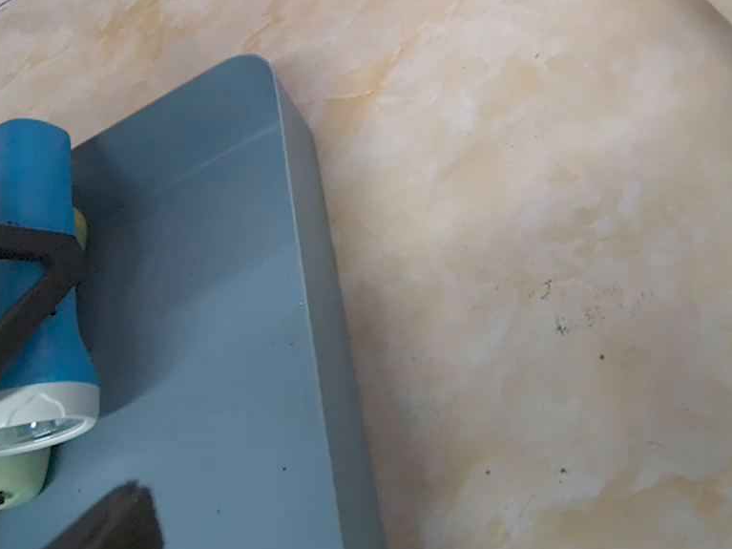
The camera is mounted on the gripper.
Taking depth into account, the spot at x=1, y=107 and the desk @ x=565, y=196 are 427 mm apart.
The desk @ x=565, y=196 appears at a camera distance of 238 mm.
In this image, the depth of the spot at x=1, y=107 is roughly 492 mm.
